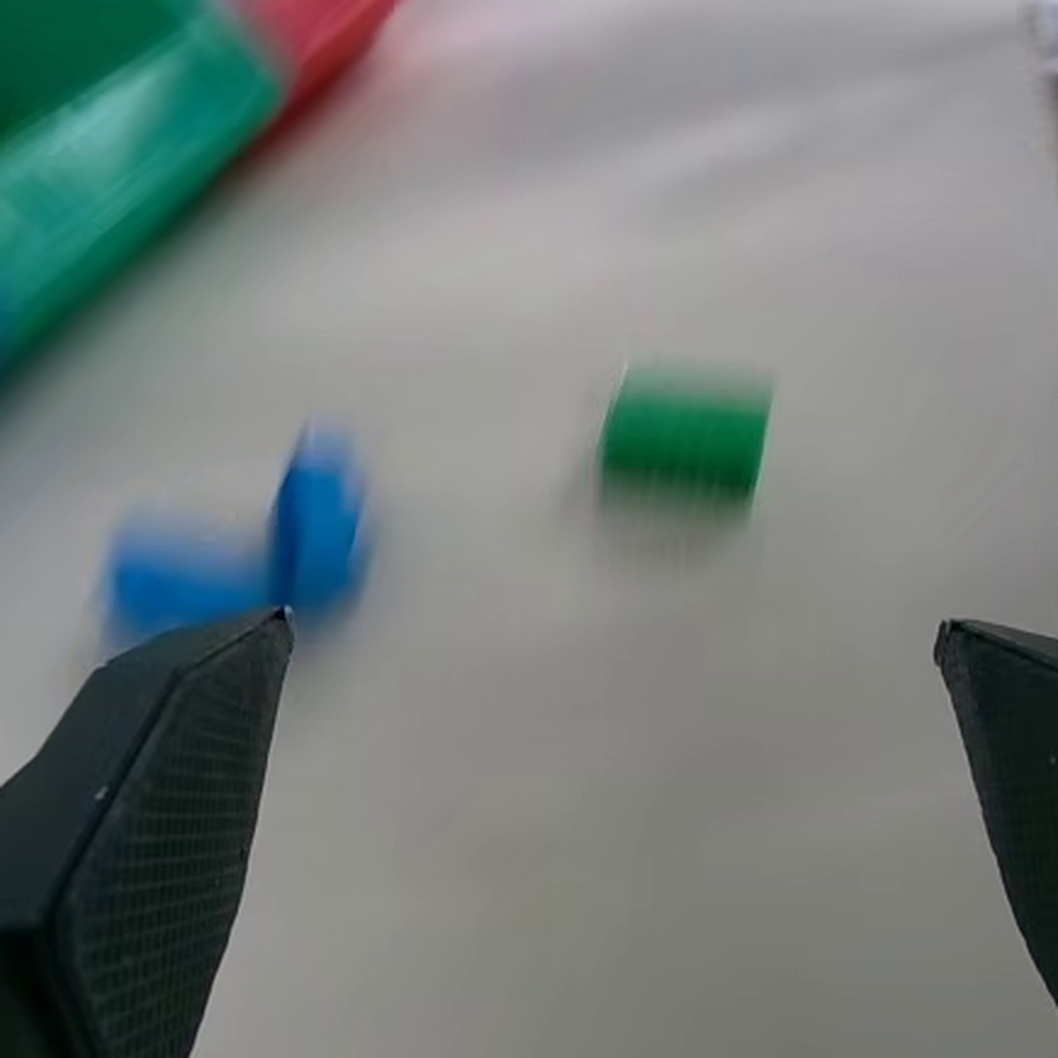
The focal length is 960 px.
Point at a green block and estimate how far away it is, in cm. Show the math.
Position in the image: (682, 426)
Edge pixels: (609, 414), (765, 438)
Size in the image = √((765 - 609)² + (438 - 414)²) = 158 px
True size ≈ 3.3 cm
Depth = focal length × true size / size in the image = 960 × 3.3 / 158 = 20.1 cm
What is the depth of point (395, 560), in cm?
18.7
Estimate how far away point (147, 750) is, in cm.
6.6
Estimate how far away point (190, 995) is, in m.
0.07
